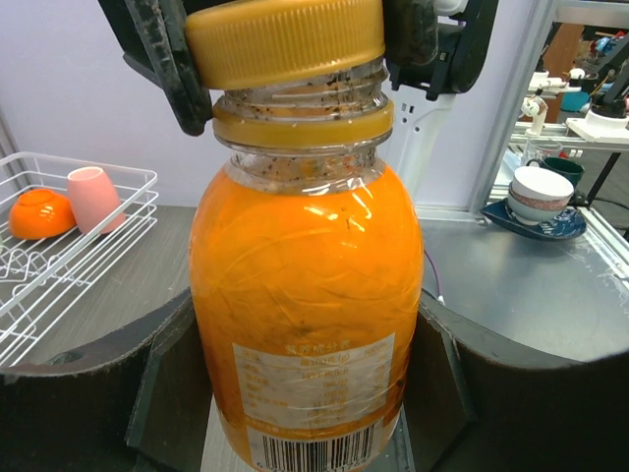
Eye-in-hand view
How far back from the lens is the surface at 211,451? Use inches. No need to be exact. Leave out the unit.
17
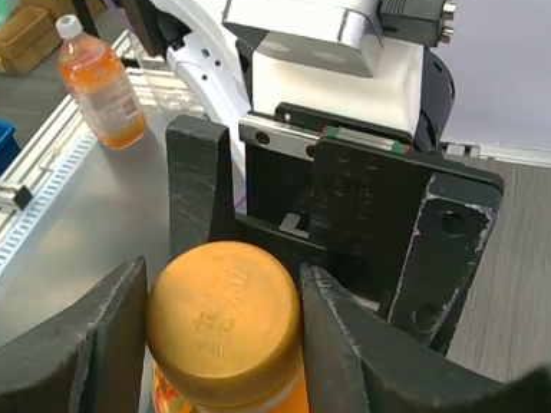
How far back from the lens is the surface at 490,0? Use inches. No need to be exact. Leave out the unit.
25
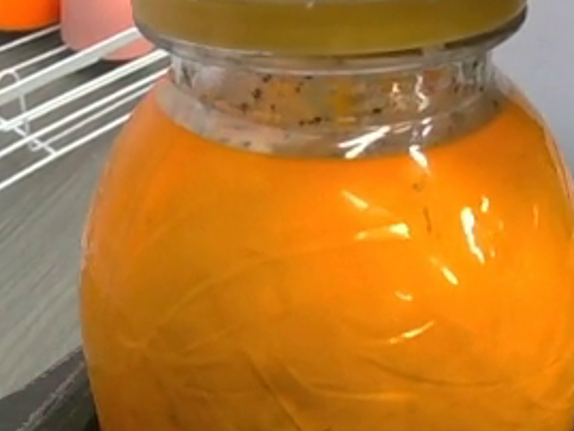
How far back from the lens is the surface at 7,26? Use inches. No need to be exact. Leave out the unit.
29
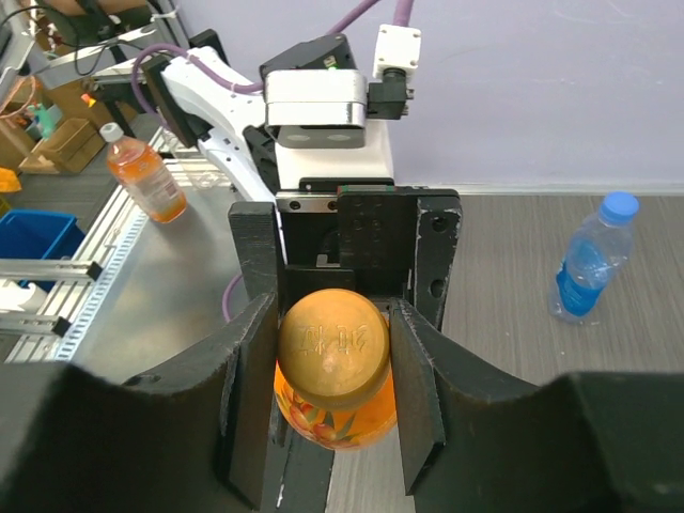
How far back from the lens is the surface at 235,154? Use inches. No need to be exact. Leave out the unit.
20
